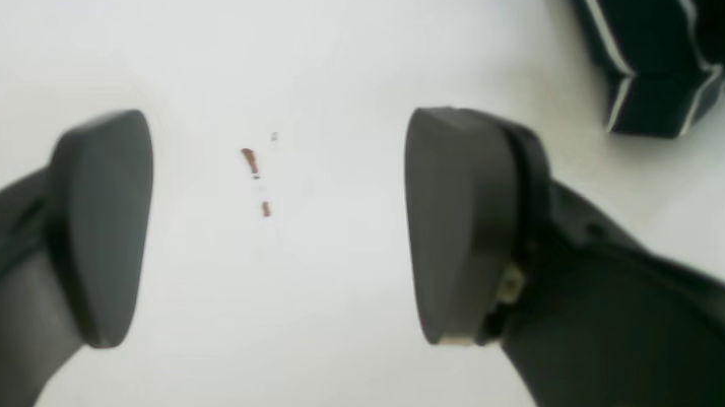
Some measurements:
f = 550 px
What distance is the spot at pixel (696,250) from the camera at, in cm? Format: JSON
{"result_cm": 24.9}
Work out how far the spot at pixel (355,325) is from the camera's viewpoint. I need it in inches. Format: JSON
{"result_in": 7.6}
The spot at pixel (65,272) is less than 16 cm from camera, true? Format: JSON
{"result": true}
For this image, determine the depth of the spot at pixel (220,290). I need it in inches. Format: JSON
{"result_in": 6.8}
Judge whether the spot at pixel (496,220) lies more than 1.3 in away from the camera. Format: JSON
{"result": true}
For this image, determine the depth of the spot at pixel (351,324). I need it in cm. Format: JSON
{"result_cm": 19.2}
